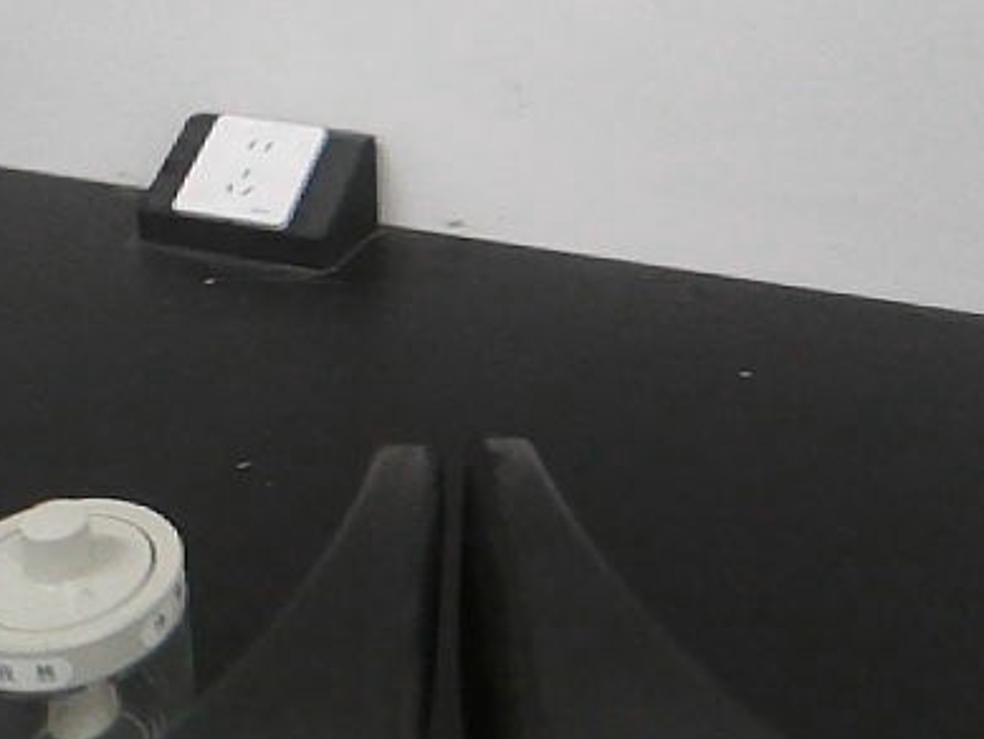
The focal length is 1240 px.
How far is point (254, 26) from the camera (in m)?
0.877
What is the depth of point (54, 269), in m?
0.824
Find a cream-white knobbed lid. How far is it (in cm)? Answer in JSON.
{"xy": [67, 590], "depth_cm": 41.1}
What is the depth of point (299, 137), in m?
0.867
